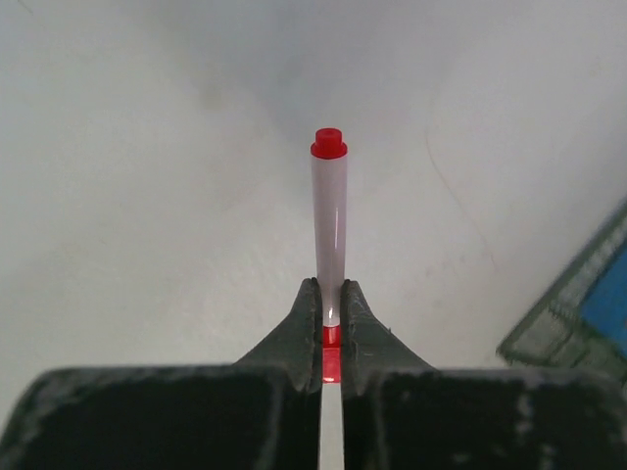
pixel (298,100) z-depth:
7 inches.
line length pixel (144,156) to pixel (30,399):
5 inches.
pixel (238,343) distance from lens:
9 inches.
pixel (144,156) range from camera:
6 inches.
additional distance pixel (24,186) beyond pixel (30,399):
4 inches.
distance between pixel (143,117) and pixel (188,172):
1 inch.
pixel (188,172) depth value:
7 inches.
